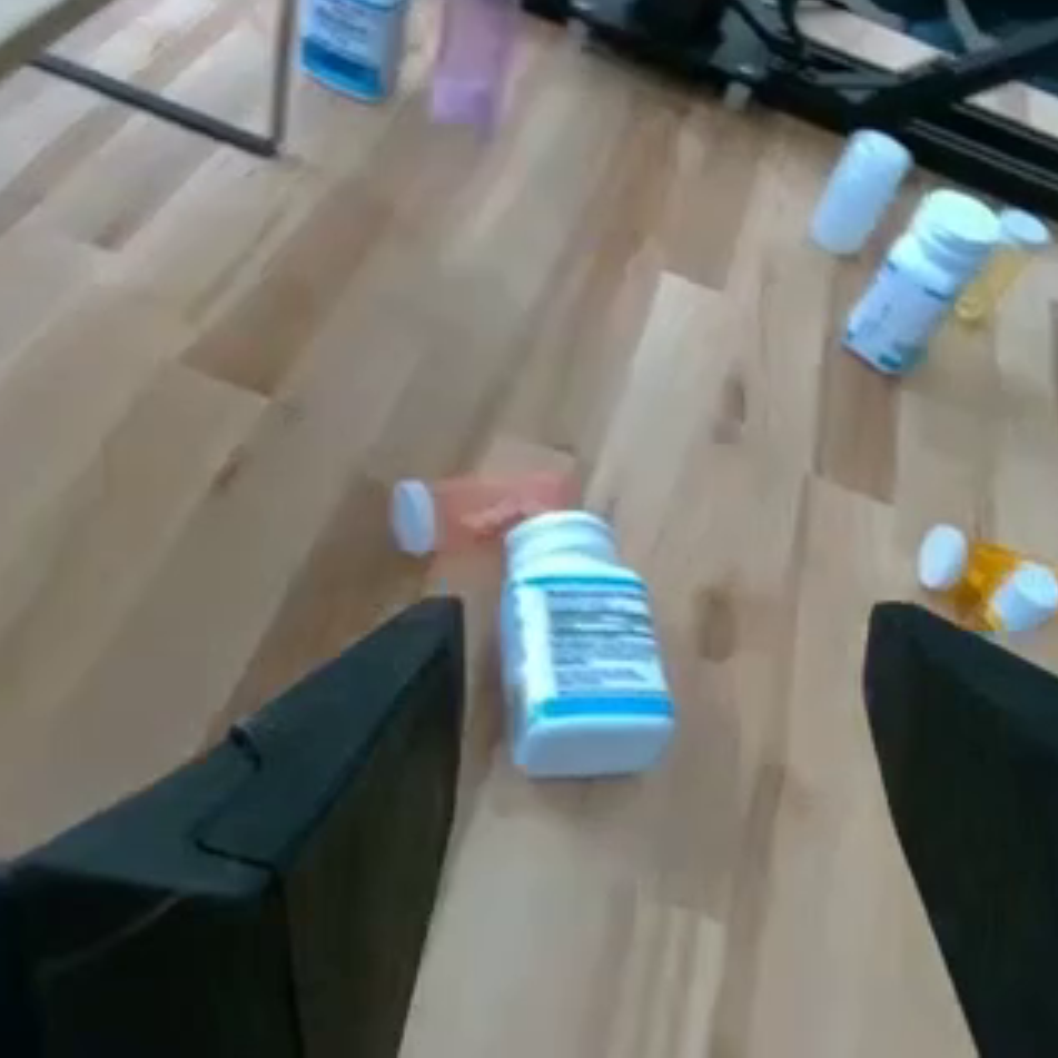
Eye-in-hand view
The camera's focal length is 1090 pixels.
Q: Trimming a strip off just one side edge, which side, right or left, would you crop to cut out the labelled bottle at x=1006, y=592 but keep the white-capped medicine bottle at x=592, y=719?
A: Right
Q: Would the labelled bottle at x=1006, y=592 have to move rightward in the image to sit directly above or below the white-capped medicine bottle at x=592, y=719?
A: No
